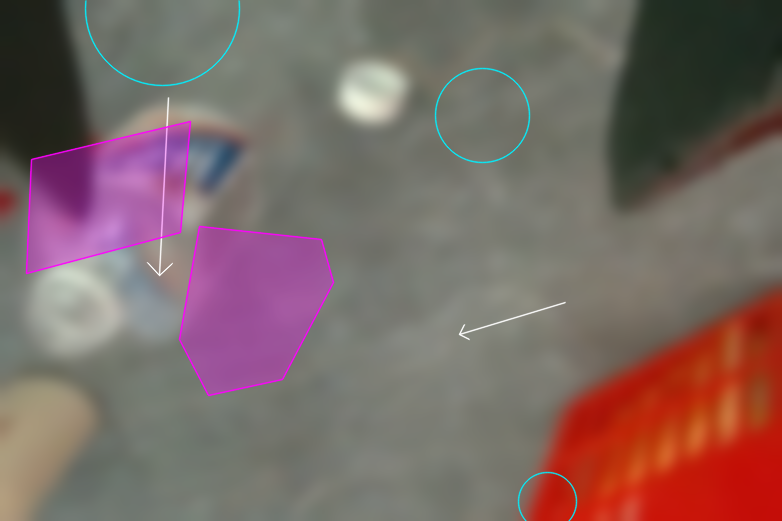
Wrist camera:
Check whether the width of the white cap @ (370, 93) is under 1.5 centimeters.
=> No
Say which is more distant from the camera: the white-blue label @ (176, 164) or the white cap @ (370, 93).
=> white cap
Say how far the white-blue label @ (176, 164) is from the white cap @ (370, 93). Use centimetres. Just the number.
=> 11.3
